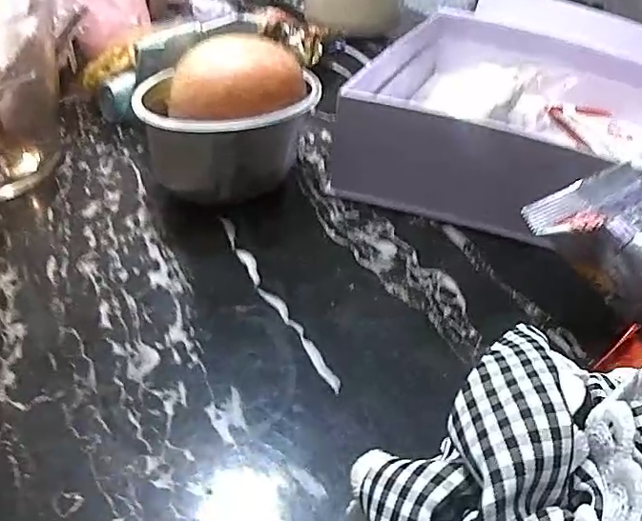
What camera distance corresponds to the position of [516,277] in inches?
10.33

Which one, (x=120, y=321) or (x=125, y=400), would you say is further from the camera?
(x=120, y=321)

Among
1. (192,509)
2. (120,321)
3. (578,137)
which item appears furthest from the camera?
(578,137)

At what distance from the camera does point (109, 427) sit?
198 millimetres

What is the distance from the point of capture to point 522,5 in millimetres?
602

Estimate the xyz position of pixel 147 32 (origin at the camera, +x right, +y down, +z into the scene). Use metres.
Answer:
(-0.134, -0.170, 0.396)

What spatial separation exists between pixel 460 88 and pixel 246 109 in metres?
0.174

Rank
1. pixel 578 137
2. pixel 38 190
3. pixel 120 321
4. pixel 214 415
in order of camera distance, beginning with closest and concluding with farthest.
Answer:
pixel 214 415, pixel 120 321, pixel 38 190, pixel 578 137

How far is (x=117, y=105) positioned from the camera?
38.8 centimetres

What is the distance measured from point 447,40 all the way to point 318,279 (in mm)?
286

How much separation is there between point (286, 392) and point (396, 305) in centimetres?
6.5

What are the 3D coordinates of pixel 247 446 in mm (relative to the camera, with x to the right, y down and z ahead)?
(-26, 61, 191)

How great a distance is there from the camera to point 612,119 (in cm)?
42.3

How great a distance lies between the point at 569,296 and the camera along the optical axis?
25.3cm

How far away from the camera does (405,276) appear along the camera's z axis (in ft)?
0.856

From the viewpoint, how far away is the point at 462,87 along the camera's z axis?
0.381 metres

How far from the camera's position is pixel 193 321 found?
0.239 m

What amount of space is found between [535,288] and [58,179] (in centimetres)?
28.5

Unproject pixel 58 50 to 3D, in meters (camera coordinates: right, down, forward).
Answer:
(-0.189, -0.154, 0.364)

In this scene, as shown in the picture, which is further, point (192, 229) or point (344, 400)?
point (192, 229)

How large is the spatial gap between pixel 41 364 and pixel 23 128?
0.614ft

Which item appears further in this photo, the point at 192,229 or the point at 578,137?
the point at 578,137

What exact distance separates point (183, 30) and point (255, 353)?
0.877 ft
